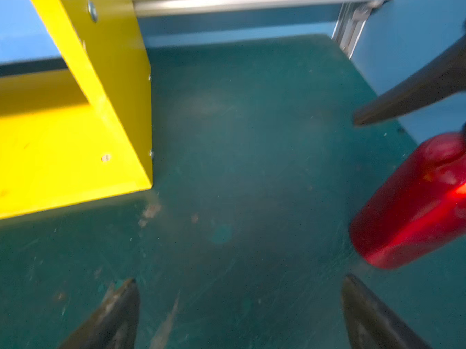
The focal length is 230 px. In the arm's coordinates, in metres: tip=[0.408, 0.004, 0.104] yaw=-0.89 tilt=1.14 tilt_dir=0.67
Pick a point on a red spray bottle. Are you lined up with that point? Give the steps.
Red spray bottle: pixel (458, 183)
Spot straight below the gripper: (231, 316)
Gap right in the picture ≈ 0.114 m
Gap up in the picture ≈ 0.043 m
Picture right, in the arm's axes = (cos(yaw), sin(yaw)) = (cos(-0.89), sin(-0.89)) = (0.629, -0.777)
Picture up, in the arm's axes = (-sin(yaw), cos(yaw)) = (0.777, 0.629)
Move = gap right × picture right + gap up × picture up = 0.114 × (0.629, -0.777) + 0.043 × (0.777, 0.629) = (0.105, -0.062) m
New position = tip + move = (0.408, 0.004) + (0.105, -0.062) = (0.513, -0.058) m
Length of the move = √(0.105² + (-0.062)²) = 0.122 m
Lined up (within 0.02 m)? 0.122 ≥ 0.02, so no
